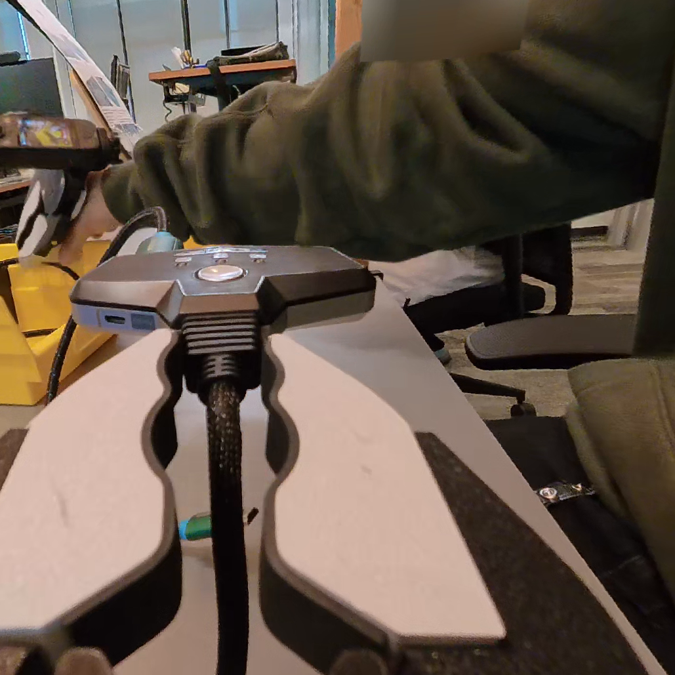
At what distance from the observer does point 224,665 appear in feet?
0.348

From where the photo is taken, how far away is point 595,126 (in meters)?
0.398

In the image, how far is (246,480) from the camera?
1.064ft

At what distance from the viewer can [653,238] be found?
0.380m

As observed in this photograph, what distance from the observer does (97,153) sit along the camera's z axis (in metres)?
0.456

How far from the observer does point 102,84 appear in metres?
1.273

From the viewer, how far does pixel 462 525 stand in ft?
0.262

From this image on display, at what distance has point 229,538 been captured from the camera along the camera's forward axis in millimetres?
110

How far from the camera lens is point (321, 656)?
6.9 cm
